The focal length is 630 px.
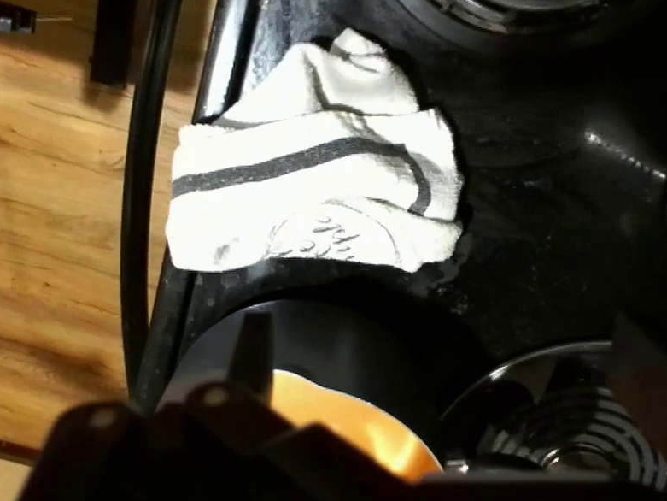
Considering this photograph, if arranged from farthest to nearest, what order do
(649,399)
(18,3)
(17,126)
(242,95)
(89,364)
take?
(89,364) → (17,126) → (18,3) → (242,95) → (649,399)

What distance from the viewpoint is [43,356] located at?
1622mm

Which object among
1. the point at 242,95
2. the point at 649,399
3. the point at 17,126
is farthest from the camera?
the point at 17,126

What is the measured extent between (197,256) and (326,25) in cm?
17.8

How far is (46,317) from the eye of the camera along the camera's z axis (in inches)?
61.91

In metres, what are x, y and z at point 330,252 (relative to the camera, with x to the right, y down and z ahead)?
(-0.003, 0.002, 0.438)

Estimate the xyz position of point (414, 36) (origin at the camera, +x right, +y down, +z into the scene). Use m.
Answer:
(0.054, -0.144, 0.427)

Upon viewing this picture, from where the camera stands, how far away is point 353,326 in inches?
18.16

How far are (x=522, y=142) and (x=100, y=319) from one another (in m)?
1.354

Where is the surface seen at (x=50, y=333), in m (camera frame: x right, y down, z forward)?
(-0.727, 0.214, 1.594)

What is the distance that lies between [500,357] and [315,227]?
201 mm

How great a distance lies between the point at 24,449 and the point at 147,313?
1442 millimetres

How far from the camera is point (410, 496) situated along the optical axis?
8.3 centimetres

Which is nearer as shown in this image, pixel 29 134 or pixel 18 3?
pixel 18 3

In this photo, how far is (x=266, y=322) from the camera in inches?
5.87

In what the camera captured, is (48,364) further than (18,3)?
Yes

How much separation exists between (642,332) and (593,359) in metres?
0.390

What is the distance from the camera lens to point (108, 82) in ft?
4.350

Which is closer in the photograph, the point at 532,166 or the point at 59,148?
the point at 532,166

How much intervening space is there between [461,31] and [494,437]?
0.331 m

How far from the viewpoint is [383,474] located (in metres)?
0.088

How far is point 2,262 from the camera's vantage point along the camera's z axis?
1.516 meters

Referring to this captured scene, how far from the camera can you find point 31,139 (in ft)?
4.581
